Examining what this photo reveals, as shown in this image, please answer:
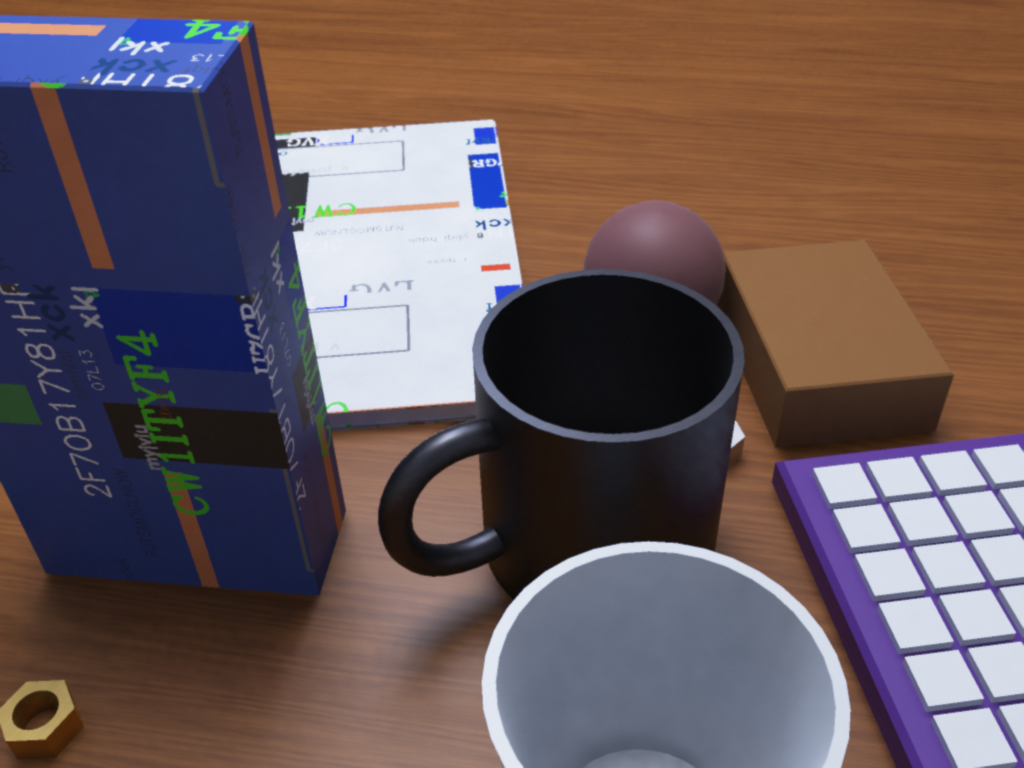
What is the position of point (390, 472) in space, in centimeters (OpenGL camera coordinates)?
(-4.4, -3.2, -38.9)

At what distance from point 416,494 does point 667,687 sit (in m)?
0.09

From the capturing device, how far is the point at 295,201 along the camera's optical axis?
0.51 m

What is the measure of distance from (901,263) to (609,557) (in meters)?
0.28

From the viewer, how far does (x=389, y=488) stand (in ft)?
0.98

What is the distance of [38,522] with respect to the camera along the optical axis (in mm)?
338

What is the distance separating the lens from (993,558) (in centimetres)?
33.1

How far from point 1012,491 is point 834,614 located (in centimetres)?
7.7

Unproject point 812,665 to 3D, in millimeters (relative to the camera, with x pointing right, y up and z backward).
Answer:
(68, -64, -242)

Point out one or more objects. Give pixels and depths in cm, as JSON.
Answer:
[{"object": "box", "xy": [831, 345], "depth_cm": 39.1}, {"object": "nut", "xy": [30, 707], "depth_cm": 31.4}]

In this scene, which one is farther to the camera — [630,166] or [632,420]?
[630,166]

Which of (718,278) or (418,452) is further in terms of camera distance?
(718,278)

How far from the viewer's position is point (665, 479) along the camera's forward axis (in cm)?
29.3

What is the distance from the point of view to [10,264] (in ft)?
0.88

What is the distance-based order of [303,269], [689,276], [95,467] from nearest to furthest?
[95,467] < [689,276] < [303,269]

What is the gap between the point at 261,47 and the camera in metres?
0.67

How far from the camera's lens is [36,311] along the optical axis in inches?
10.98

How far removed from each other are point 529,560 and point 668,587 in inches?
2.60
